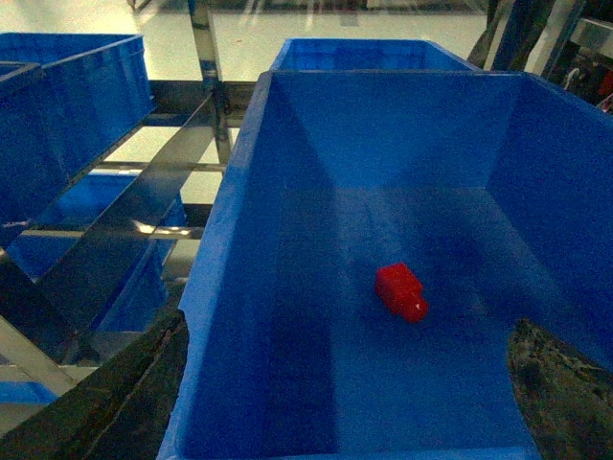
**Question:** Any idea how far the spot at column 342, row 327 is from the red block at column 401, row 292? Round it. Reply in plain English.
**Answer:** I get 3 inches.

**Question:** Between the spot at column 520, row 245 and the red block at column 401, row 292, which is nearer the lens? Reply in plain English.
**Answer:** The red block at column 401, row 292.

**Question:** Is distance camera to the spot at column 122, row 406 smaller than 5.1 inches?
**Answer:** yes

